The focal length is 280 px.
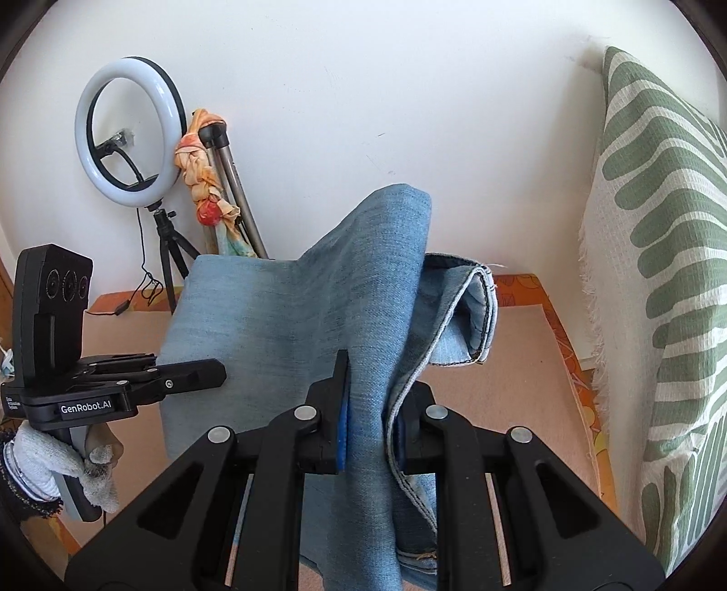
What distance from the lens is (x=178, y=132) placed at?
257mm

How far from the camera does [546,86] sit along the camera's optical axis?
0.786 ft

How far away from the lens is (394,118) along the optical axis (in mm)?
309

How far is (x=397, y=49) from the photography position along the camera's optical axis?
24.8 cm

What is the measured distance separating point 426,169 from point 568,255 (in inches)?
11.59

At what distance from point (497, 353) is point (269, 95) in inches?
17.81

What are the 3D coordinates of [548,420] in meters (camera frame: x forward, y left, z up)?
(0.238, -0.207, -0.151)

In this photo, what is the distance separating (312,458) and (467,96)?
38.3 cm

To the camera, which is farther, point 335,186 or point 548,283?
point 548,283

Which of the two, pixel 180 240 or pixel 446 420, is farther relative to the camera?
pixel 180 240

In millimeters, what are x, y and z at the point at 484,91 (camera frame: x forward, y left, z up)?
(267, -152, 247)

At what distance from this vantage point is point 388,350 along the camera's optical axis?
0.101 meters

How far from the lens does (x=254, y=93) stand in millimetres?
291

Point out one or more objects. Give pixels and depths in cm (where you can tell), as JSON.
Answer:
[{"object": "knotted orange scarf", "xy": [204, 181], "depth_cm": 28.2}, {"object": "ring light", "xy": [129, 127]}, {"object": "green-patterned cushion", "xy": [659, 295]}, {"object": "peach bedspread", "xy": [508, 390], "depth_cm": 28.2}]

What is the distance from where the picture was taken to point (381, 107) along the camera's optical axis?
30.1 centimetres

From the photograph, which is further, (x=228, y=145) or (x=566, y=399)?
(x=228, y=145)

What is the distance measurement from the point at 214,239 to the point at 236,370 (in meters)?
0.252

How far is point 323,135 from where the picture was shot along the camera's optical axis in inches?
12.99
